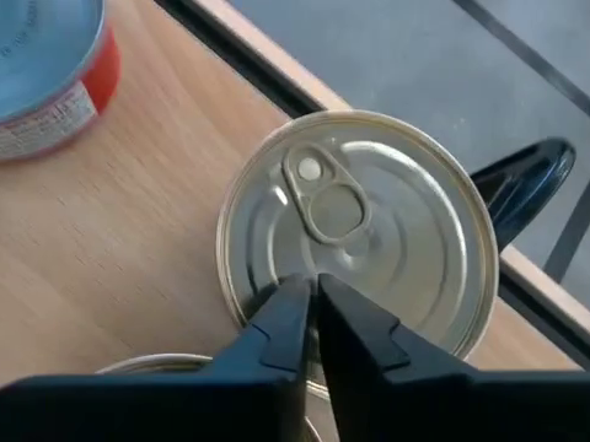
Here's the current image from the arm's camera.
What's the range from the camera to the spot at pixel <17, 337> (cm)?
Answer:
12.6 cm
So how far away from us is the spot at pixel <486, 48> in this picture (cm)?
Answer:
139.5 cm
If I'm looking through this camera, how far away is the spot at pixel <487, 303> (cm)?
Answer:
12.1 cm
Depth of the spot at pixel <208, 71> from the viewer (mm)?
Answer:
163 mm
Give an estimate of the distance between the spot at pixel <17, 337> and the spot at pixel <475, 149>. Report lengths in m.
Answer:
1.354 m
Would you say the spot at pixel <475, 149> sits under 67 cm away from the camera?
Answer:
No
